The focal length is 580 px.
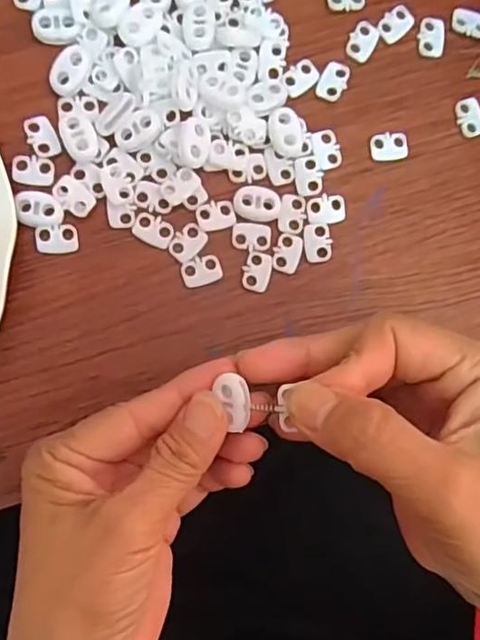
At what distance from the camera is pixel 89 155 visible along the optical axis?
0.279 metres

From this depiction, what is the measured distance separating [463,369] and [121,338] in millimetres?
149

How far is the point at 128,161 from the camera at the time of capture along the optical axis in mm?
285

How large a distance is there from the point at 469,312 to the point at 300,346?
0.125 m

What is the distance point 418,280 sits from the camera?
0.300m

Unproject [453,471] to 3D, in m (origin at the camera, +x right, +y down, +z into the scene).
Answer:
(0.066, 0.047, 0.176)

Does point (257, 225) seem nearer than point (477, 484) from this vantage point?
No

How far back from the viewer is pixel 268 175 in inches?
11.59

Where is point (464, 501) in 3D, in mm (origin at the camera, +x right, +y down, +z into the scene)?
(69, 56, 175)

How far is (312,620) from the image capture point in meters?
0.381

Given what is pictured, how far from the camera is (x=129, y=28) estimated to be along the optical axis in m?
0.284

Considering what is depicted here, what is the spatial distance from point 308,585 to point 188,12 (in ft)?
1.152

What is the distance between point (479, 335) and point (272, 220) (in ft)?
0.401

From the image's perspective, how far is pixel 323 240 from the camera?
0.958 feet

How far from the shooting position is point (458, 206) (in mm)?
309

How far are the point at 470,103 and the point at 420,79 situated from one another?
27 mm

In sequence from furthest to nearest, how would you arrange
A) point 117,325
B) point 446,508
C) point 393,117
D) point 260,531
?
point 260,531 > point 393,117 > point 117,325 > point 446,508

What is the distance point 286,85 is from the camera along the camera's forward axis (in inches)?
11.83

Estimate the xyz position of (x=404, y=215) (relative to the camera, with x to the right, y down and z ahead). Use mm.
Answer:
(82, -50, 304)

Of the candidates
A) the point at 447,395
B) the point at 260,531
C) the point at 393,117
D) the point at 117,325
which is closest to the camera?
the point at 447,395

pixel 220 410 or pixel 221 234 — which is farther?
pixel 221 234

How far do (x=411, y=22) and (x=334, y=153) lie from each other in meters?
0.079

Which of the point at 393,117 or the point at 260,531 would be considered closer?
the point at 393,117
